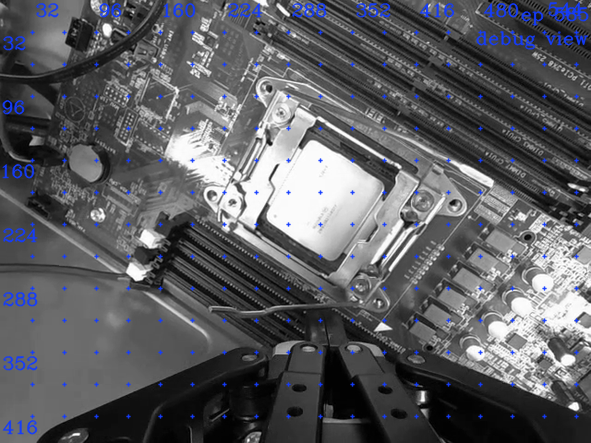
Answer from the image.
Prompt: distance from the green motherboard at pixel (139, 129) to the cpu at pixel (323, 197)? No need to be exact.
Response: 10 cm

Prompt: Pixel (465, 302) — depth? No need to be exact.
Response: 16 cm

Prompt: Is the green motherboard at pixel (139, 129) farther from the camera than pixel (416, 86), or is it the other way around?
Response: the green motherboard at pixel (139, 129)

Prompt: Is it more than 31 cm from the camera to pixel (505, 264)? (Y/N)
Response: N

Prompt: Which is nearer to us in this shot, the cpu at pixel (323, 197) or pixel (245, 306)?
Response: the cpu at pixel (323, 197)

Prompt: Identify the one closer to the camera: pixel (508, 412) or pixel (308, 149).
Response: pixel (508, 412)

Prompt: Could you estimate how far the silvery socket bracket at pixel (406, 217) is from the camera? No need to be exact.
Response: 15 cm

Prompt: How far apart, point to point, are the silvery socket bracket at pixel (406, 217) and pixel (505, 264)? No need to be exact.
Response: 5 cm

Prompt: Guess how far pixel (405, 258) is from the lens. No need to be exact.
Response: 16 cm

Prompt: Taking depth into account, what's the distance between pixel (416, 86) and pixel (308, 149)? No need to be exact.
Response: 5 cm

